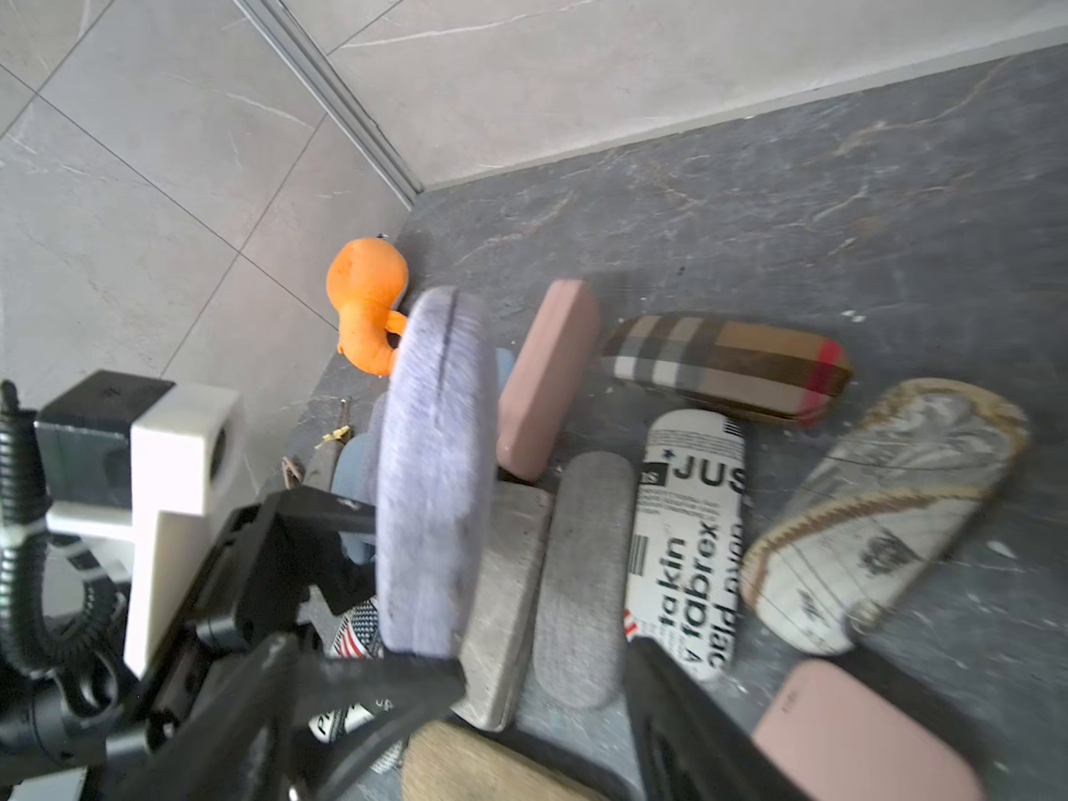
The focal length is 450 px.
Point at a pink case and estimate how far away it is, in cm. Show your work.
Pixel: (561, 341)
Endpoints: (506, 470), (585, 284)
Apparent size = √((585 - 506)² + (470 - 284)²) = 202 px
True size ≈ 16.1 cm
Depth = focal length · true size / apparent size = 450 · 16.1 / 202 = 35.9 cm
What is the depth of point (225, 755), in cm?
6.9
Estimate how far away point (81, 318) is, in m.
0.565
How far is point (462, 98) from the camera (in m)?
0.632
